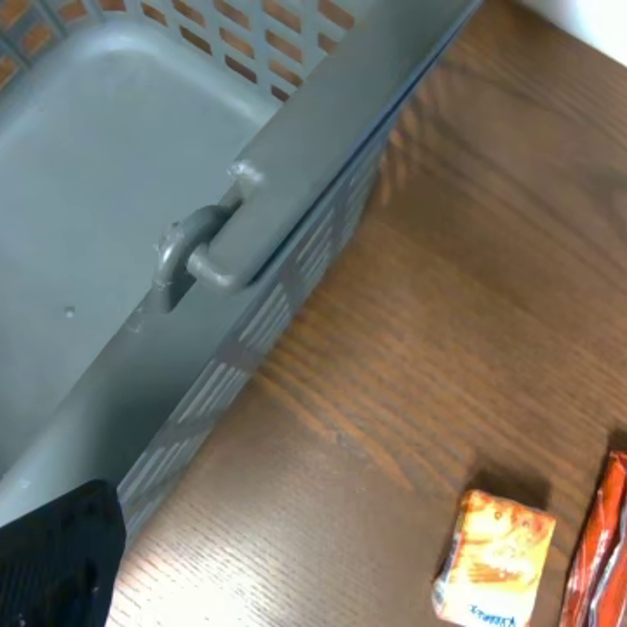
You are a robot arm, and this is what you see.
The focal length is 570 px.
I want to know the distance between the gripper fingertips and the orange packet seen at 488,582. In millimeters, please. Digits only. 263
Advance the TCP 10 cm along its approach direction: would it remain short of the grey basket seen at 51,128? yes
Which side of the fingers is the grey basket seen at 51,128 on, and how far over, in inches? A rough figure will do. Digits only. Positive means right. -8
